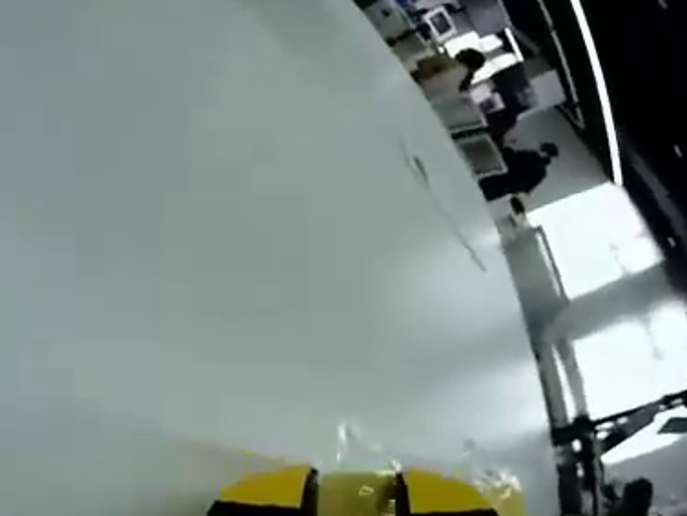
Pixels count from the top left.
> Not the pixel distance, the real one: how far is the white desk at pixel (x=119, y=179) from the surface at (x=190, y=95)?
~7.2 cm
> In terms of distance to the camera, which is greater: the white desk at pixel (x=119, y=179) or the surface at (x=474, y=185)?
The surface at (x=474, y=185) is the more distant one.
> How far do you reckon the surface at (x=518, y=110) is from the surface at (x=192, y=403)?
The distance is about 405.1 cm.
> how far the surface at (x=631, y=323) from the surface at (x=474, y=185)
About 423.2 cm, straight-line.
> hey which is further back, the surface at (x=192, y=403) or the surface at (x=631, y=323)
That would be the surface at (x=631, y=323).
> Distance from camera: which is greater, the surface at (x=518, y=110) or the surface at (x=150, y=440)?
Farther: the surface at (x=518, y=110)
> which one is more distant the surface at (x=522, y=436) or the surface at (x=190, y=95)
Looks like the surface at (x=522, y=436).
